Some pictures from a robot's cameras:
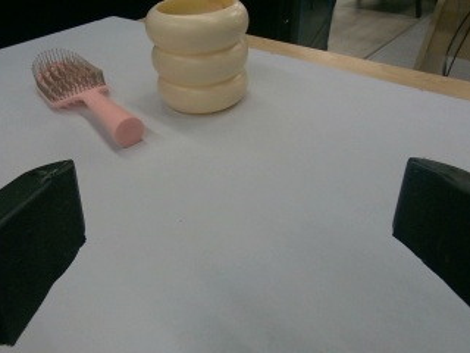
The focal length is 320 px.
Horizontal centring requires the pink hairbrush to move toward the right.
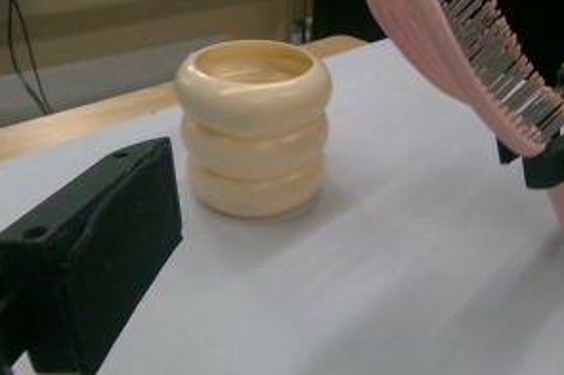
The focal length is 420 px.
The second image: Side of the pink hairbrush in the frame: right.
